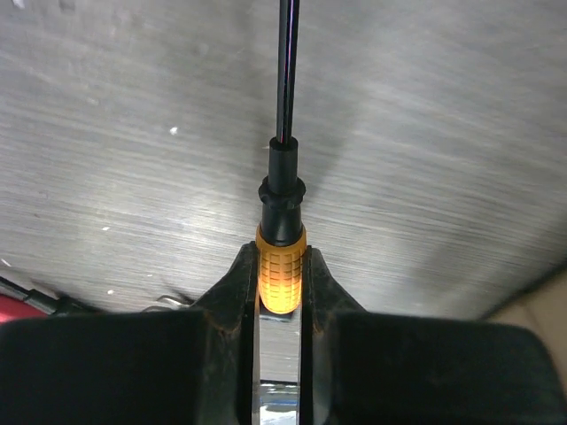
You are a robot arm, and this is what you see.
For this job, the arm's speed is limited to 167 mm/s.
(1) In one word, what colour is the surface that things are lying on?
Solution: Gray
(2) From this vantage point, how far off is the spot at (282, 190)? Measure in centimeters. Just the number.
Solution: 11.4
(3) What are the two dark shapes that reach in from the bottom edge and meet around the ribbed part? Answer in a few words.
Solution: My gripper's fingers
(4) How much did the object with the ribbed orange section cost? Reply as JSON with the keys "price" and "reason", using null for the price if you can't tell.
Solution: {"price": null, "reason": "The price can't be told from the photo."}
(5) Checking: how far is the point at (253, 104) from my camera right now? Measure in centimeters. Just the number.
Solution: 12.6
(6) Which object lies further away from the lens, the point at (239, 89) or the point at (438, 152)?
Solution: point at (438, 152)
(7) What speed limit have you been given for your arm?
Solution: My arm's speed limit is 167 mm/s.
